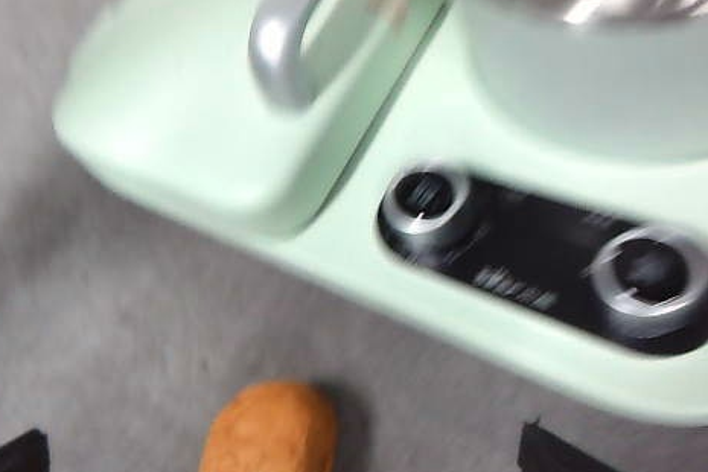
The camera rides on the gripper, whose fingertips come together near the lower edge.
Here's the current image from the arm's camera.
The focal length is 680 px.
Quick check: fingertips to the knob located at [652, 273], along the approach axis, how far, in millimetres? It's 116 millimetres.
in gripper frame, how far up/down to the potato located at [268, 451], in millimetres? Go 98 millimetres down.
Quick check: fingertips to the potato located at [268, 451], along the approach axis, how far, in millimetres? It's 141 millimetres.
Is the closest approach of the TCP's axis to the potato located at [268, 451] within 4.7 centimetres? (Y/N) N
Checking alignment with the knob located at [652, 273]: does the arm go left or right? Right, that's it.
